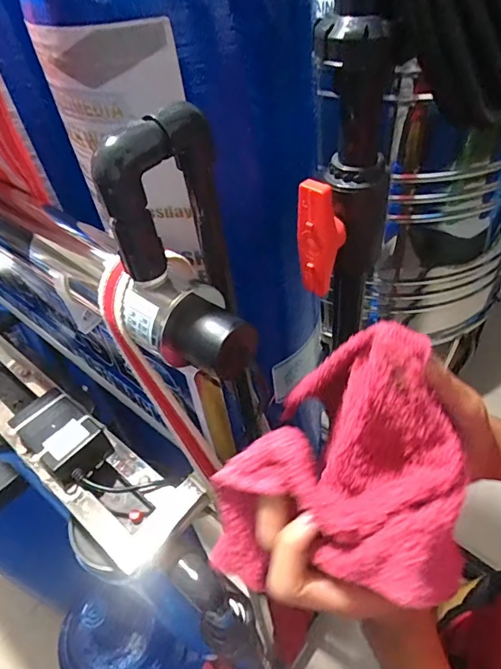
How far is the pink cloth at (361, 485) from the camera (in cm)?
25.9
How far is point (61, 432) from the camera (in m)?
0.471
